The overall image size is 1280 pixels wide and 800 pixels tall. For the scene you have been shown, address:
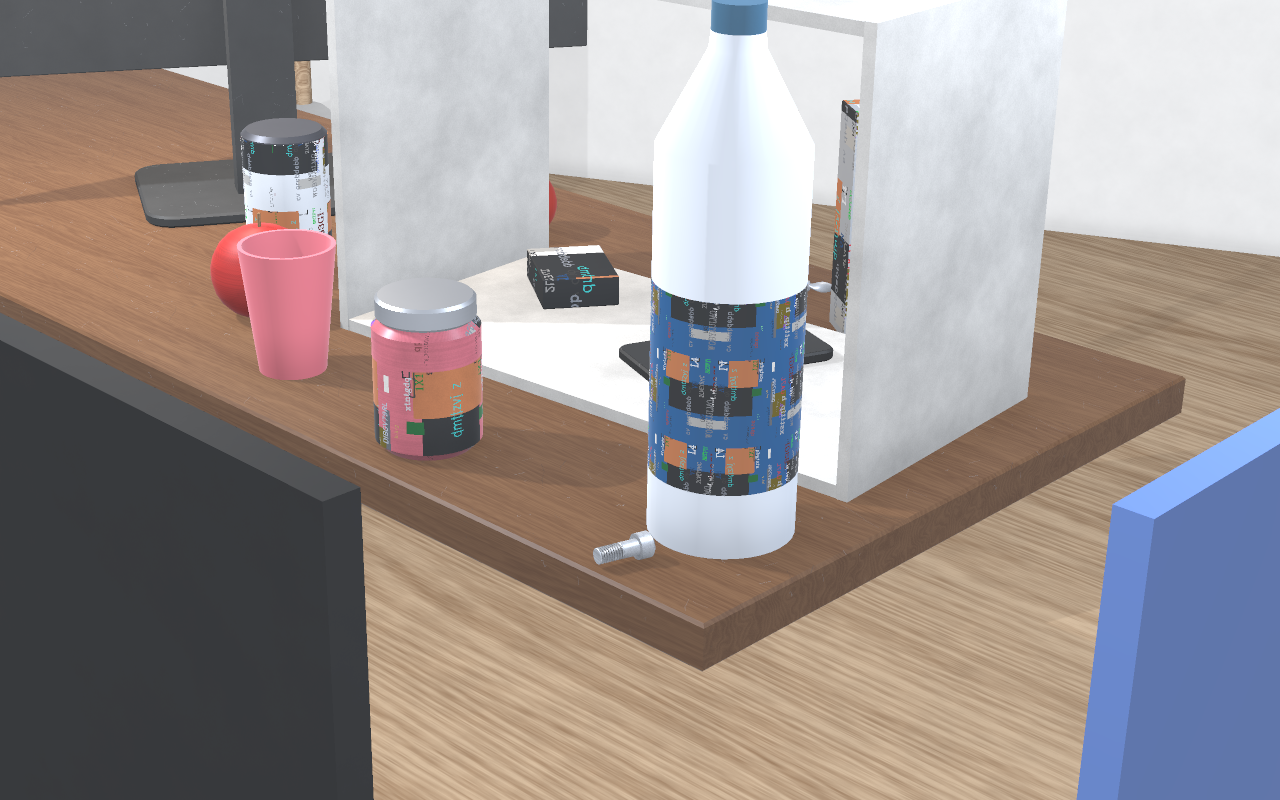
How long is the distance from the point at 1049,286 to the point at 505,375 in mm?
2355

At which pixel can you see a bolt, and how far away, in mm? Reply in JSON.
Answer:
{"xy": [627, 549], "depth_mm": 1108}

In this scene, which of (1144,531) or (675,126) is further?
(675,126)

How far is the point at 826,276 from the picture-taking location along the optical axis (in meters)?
1.58

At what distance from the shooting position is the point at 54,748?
3.475ft

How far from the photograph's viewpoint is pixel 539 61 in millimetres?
1537

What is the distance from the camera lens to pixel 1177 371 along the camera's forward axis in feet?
10.42

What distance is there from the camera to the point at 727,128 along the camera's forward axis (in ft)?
3.39

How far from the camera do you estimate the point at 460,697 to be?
2215 millimetres

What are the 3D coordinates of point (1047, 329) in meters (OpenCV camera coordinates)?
(0.696, -0.120, 3.344)

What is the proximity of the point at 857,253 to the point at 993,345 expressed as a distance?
19.7 centimetres

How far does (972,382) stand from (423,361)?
1.178 feet

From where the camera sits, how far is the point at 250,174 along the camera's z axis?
1.50 m

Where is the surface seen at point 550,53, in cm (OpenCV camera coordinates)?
(-18.6, -71.9, 406.6)

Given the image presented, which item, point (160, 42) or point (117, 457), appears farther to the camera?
point (160, 42)

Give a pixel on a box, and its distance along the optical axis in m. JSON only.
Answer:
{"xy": [572, 277], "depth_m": 1.470}

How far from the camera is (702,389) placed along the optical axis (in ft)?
3.55

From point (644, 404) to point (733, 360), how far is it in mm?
240

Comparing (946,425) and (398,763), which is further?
(398,763)
